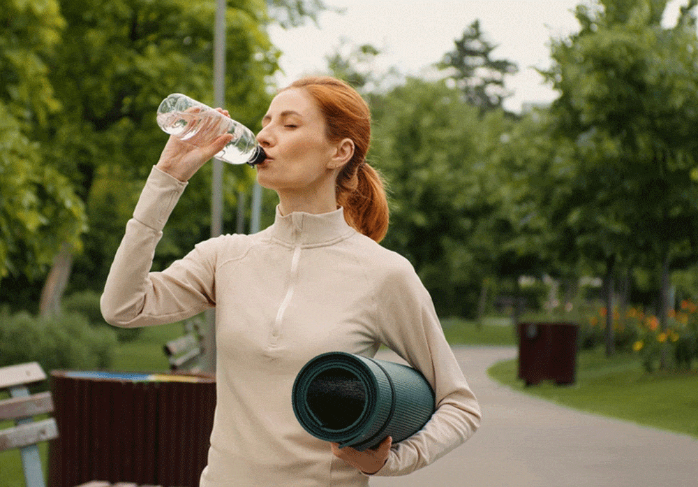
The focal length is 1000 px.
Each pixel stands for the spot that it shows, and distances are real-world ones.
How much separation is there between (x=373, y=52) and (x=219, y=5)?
30784 mm

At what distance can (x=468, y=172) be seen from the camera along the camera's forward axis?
3809cm

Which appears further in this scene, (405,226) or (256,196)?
(405,226)

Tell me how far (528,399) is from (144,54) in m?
8.09

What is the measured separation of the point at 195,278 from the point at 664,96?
15.3 m

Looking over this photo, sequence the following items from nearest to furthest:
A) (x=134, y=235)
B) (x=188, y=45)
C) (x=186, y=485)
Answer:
(x=134, y=235)
(x=186, y=485)
(x=188, y=45)

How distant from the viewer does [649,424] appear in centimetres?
1191

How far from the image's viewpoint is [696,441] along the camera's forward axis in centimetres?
1047

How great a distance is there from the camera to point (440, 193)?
3691cm

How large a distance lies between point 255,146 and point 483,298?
138ft

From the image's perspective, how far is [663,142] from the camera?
16375 mm

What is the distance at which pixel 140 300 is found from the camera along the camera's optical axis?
2.36 meters

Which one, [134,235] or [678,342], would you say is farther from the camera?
[678,342]

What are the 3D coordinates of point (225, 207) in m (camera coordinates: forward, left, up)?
(34.28, 4.24, 1.23)

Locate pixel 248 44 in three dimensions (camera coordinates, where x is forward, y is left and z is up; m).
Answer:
(15.51, 1.56, 3.10)

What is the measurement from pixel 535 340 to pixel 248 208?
21370mm

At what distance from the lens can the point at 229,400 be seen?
2373 mm

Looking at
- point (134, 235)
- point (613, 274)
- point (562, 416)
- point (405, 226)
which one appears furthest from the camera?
point (405, 226)

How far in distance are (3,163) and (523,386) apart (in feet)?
31.8

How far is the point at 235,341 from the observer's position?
2359mm

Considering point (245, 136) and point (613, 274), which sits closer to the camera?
point (245, 136)

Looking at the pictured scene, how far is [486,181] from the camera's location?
36812 millimetres

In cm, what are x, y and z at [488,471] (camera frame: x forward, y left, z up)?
(864, -121, -198)
